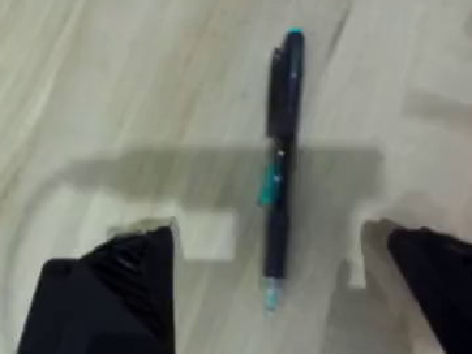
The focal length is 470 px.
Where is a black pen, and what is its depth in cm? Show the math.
Pixel: (287, 57)
Opposite edges: (266, 308), (290, 31)
Apparent size = √((290 − 266)² + (308 − 31)²) = 278 px
Actual size ≈ 14.5 cm
Distance from the camera = focal length × actual size ÷ apparent size = 470 × 14.5 ÷ 278 = 24.5 cm
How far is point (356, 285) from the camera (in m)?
0.245
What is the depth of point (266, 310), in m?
0.249
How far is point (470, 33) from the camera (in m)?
0.243
